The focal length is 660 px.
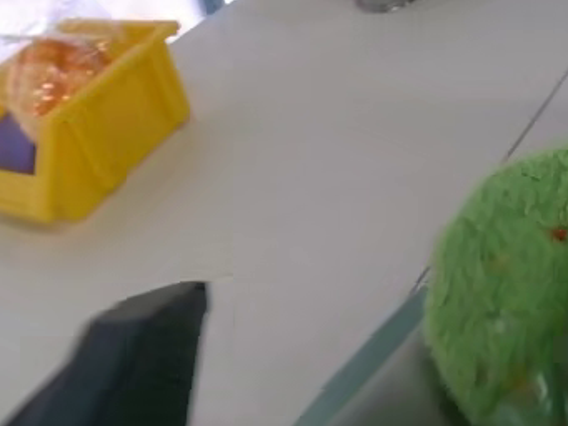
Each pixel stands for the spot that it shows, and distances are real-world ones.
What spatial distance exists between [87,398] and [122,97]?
1.459ft

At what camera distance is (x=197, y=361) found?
10.0 cm

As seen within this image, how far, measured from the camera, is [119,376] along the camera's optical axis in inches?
2.78

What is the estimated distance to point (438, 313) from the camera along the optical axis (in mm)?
106

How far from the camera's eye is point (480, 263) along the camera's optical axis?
0.103m

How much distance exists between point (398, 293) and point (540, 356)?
0.751 feet

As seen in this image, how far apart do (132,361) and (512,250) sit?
6.0 cm

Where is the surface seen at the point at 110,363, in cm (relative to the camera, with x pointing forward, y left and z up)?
(7.3, 1.9, -1.7)

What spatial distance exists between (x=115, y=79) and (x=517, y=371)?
42.9cm

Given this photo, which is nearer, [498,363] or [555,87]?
[498,363]

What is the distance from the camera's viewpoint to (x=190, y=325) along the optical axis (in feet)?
0.321

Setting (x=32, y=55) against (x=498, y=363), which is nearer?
(x=498, y=363)

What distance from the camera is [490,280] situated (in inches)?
4.00

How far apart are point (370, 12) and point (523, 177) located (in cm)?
56.2

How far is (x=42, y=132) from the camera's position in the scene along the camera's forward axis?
1.457ft

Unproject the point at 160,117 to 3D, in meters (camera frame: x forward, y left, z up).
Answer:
(0.527, 0.095, 0.074)

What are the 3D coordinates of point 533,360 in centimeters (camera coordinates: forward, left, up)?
(10.1, -4.0, -2.4)

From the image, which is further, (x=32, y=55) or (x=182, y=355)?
(x=32, y=55)

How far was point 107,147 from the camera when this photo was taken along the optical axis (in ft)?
1.585

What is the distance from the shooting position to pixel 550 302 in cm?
9.9

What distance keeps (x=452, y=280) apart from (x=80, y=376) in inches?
2.36
